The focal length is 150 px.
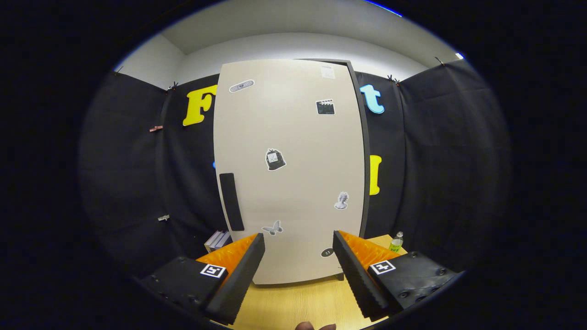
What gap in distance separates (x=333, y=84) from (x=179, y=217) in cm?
113.6

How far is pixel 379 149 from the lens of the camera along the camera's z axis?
0.894m

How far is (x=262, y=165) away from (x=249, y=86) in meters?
0.202

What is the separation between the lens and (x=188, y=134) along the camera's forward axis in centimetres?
70.5

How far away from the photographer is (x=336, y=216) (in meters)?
0.337

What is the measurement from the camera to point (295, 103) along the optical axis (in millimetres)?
292

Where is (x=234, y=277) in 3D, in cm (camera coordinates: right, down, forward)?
(-3.9, 7.6, 6.4)

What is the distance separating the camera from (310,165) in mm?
311

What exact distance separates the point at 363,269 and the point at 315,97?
34.8cm

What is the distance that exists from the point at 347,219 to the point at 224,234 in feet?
1.722

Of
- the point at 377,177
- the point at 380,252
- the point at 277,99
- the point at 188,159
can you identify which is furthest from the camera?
the point at 377,177

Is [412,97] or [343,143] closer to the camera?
[343,143]

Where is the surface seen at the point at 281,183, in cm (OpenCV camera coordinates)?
(-3.1, 2.8, 30.3)

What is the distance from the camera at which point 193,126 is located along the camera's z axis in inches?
27.70

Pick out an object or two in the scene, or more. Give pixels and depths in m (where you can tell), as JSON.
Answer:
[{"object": "wooden table", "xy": [293, 302]}, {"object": "shoe cabinet", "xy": [293, 174], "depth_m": 0.306}, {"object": "dark vertical handle", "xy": [231, 201], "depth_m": 0.286}, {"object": "green label", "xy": [396, 241], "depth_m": 0.492}]

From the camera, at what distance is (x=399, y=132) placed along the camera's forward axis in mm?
889

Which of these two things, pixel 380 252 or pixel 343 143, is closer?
pixel 380 252

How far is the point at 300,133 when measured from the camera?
0.300m
